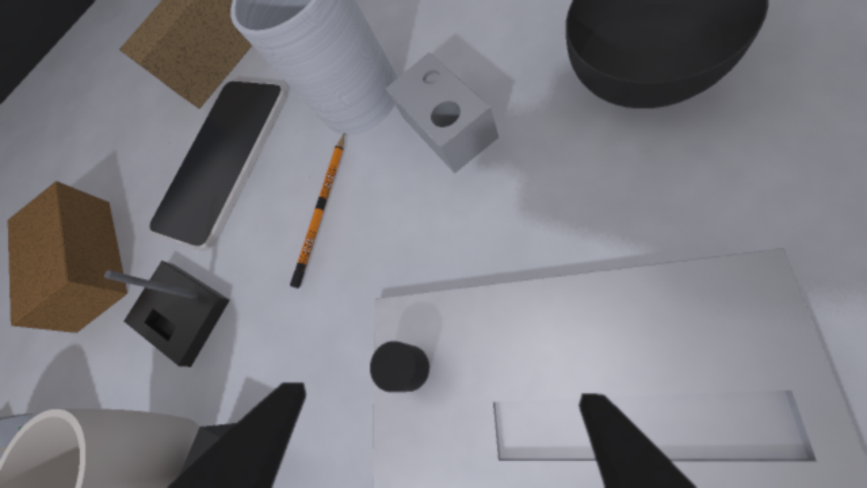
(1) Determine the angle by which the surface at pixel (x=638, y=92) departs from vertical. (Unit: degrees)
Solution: 4
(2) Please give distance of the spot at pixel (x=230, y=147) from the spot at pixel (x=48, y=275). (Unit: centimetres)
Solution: 16.6
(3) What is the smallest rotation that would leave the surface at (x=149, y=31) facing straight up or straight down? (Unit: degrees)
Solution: 0
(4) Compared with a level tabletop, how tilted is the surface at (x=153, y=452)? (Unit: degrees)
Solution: 83
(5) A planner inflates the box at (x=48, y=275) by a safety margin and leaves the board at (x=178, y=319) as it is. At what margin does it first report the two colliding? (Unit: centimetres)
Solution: 2.8
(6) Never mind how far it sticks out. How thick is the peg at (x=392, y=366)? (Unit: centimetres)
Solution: 2.6
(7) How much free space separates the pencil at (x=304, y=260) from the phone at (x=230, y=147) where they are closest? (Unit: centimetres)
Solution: 7.6
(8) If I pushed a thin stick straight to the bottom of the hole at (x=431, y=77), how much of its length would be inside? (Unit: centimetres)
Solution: 0.3
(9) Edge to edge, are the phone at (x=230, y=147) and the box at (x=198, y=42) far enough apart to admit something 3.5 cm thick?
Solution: No.
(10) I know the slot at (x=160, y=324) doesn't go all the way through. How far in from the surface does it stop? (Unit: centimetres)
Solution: 0.9
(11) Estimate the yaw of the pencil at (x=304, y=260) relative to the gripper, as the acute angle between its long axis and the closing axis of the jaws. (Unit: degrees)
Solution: 79
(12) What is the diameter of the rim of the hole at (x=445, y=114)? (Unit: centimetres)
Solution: 2.0
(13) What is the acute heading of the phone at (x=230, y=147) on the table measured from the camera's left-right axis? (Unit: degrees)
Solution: 70
